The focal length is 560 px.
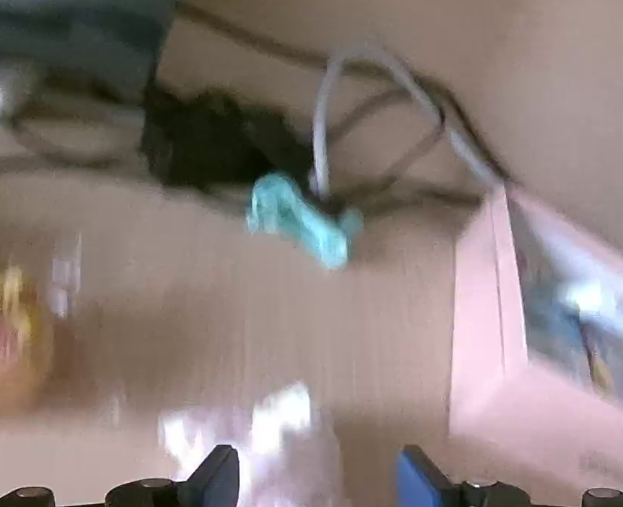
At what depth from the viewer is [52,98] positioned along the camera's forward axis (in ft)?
1.222

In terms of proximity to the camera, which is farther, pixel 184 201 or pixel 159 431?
pixel 184 201

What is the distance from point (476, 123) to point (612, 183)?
140mm

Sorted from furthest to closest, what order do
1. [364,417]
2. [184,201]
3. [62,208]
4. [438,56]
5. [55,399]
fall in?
1. [438,56]
2. [184,201]
3. [62,208]
4. [364,417]
5. [55,399]

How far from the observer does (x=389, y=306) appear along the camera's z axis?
1.117ft

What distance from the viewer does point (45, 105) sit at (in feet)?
1.203

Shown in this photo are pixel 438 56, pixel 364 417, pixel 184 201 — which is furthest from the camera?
pixel 438 56

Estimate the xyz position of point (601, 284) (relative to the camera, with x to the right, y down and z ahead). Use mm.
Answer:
(232, 20, 409)

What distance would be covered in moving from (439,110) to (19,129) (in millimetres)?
293

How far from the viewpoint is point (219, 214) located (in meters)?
0.348

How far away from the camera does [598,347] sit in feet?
1.027

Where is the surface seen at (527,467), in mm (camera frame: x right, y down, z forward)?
(120, 115, 277)

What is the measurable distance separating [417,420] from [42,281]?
20.3 centimetres

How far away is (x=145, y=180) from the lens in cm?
34.7

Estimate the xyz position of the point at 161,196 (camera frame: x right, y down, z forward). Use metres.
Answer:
(-0.092, -0.036, 0.340)

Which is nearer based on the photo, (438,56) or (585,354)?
(585,354)

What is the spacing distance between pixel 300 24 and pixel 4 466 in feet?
1.061

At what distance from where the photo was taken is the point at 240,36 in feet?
1.213

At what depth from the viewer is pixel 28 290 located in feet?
0.672

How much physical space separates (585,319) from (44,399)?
0.316m

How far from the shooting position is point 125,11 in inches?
9.03

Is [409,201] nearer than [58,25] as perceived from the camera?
No

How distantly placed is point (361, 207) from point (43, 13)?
258mm
